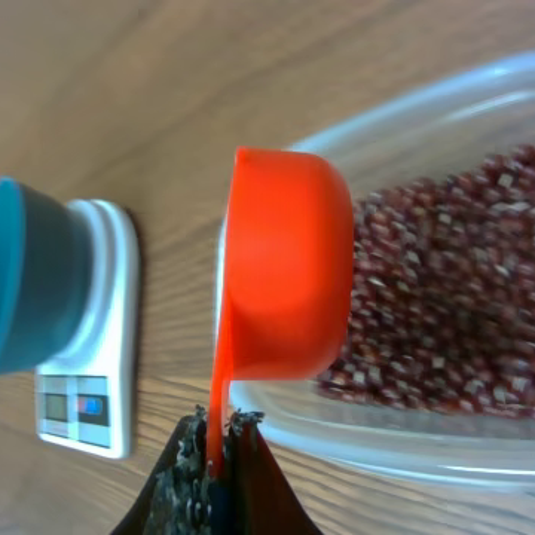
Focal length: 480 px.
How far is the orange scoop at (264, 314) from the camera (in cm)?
12.0
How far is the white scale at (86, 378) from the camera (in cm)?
40.6
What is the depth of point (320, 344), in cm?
11.4
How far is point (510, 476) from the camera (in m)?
0.122
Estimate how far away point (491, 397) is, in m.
0.169
